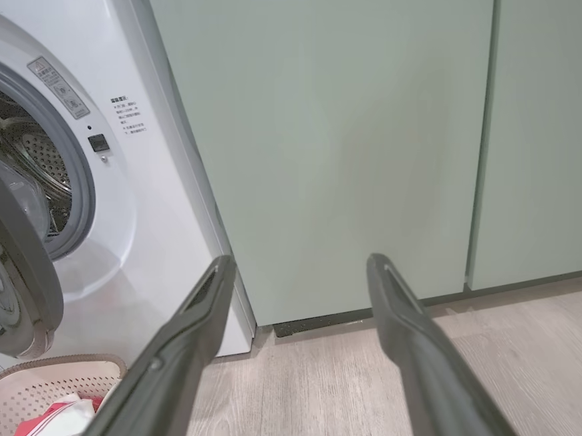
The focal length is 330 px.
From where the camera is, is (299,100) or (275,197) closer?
(299,100)

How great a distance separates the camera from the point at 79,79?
0.43 meters

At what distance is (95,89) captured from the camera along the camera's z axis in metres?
0.43

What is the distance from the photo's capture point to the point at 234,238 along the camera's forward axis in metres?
0.56

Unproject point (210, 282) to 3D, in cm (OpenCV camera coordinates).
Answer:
(-2.5, 2.0, 10.0)

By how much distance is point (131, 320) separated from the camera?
627 millimetres

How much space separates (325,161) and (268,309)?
0.32 meters

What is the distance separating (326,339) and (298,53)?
56.6cm

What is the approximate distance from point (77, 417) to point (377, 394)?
537 millimetres

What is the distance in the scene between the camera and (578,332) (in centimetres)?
60.2

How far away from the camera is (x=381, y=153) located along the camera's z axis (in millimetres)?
504

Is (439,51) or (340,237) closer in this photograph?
(439,51)

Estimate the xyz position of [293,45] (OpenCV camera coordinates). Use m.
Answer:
(0.003, -0.221, 0.432)

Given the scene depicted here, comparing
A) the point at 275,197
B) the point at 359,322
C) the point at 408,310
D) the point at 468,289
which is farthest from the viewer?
the point at 359,322

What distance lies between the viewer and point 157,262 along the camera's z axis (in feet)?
1.84

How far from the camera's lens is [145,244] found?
0.54 meters

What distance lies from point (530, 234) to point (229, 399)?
25.86 inches

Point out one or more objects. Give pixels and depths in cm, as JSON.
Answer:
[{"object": "steel drum", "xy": [35, 155], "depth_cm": 52.8}]
